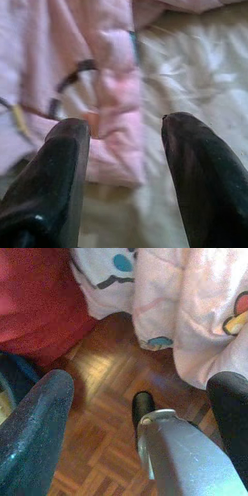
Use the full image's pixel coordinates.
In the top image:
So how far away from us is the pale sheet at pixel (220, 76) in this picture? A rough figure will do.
It's 27 centimetres away.
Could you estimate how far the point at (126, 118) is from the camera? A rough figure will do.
Close to 25 centimetres.
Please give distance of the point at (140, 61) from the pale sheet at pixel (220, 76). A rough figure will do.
My estimate is 9 centimetres.
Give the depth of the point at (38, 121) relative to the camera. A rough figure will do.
The camera is 23 centimetres from the point at (38, 121).
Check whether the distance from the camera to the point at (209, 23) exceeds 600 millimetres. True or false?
False
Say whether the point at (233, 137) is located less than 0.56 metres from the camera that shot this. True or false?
True
